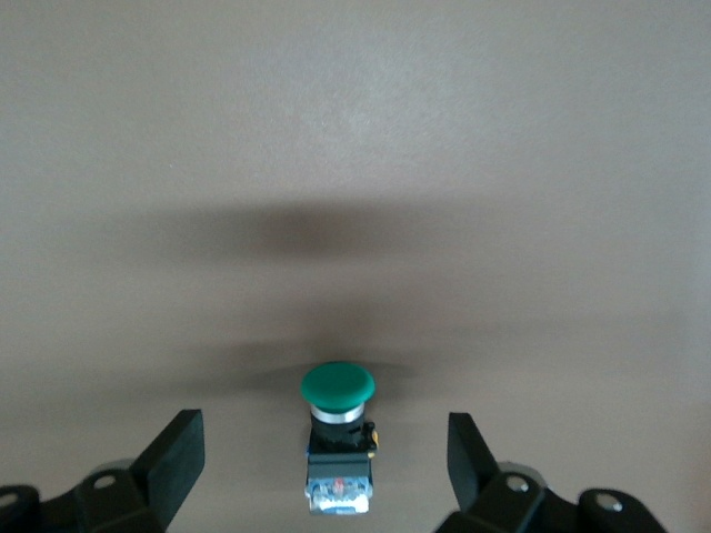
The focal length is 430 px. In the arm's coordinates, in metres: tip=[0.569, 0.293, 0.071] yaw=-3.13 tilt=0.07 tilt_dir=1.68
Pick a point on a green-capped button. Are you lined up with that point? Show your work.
Green-capped button: at (338, 385)
Spot straight below the gripper: (336, 347)
Error right in the picture: about 0.001 m
Error up in the picture: about -0.013 m
Picture right, in the arm's axes = (cos(yaw), sin(yaw)) = (cos(-3.13), sin(-3.13)) = (-1.000, -0.012)
Picture up, in the arm's axes = (-sin(yaw), cos(yaw)) = (0.012, -1.000)
Move = error right * picture right + error up * picture up = 0.001 * (-1.000, -0.012) + (-0.013) * (0.012, -1.000) = (-0.001, 0.013) m
New position = tip + move = (0.569, 0.293) + (-0.001, 0.013) = (0.568, 0.306) m
Distance to move = sqrt((-0.001)^2 + 0.013^2) = 0.013 m
Lined up (within 0.02 m)? 0.013 < 0.02, so yes
